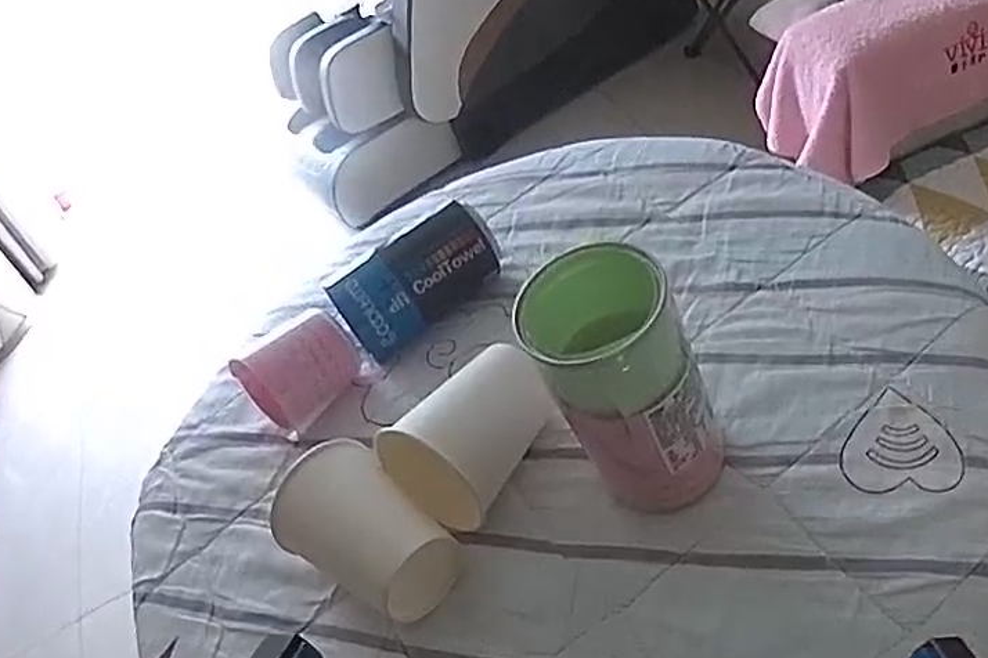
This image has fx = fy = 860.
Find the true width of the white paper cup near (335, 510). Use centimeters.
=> 5.7 cm
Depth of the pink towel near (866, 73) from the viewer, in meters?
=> 0.941 m
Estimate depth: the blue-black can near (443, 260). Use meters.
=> 0.540 m
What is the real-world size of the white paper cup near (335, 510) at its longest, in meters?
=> 0.105 m
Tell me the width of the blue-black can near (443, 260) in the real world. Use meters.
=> 0.062 m
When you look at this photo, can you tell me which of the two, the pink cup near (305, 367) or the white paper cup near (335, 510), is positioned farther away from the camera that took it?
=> The pink cup
